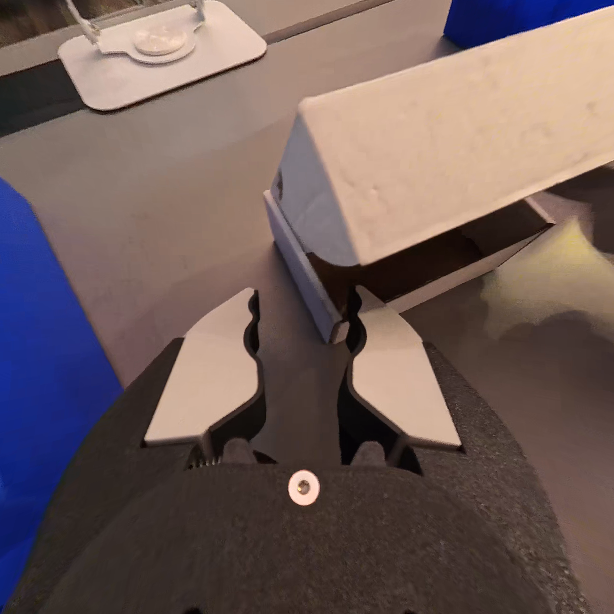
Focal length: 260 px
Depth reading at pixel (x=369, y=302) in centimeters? Roughly 11.3 cm from the viewpoint.
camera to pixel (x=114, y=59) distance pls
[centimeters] Roughly 31.2 cm from the viewpoint.
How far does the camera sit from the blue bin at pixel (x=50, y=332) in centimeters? Roughly 13.6 cm.
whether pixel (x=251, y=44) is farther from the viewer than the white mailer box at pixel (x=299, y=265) yes
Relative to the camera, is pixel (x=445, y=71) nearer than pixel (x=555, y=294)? yes
